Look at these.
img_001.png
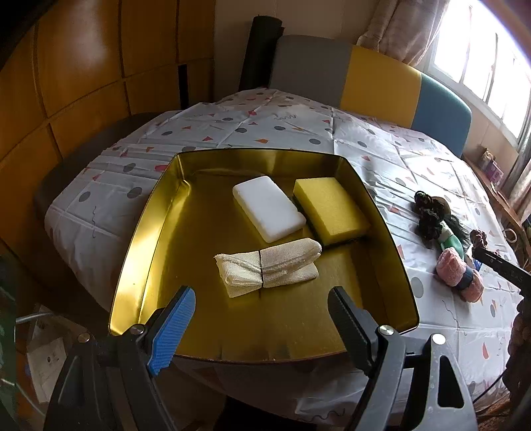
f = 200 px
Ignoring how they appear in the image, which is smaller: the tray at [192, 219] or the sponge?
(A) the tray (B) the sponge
(B)
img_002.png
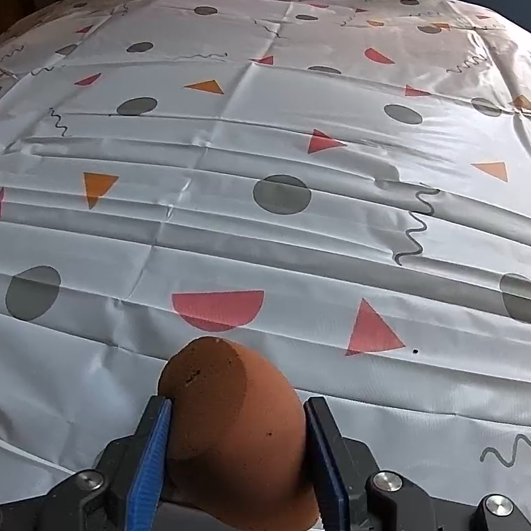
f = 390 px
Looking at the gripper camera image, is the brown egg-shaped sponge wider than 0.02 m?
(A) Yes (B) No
(A)
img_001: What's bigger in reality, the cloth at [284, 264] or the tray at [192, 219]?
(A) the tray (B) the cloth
(A)
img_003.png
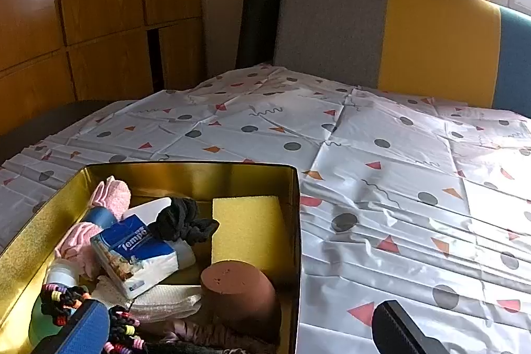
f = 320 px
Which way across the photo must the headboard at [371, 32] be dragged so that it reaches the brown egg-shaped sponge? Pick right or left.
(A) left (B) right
(A)
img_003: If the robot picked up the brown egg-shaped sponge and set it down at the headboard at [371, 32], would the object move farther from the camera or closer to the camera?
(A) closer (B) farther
(B)
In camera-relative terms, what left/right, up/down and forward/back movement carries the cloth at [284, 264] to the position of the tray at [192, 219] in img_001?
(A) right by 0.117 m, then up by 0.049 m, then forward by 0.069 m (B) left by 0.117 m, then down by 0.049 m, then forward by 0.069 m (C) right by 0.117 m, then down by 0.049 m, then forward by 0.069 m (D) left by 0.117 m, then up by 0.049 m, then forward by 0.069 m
(D)
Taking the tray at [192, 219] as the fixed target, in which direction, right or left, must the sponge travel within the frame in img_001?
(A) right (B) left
(B)
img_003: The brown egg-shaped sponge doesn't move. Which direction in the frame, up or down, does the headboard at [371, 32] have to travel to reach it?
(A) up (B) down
(B)
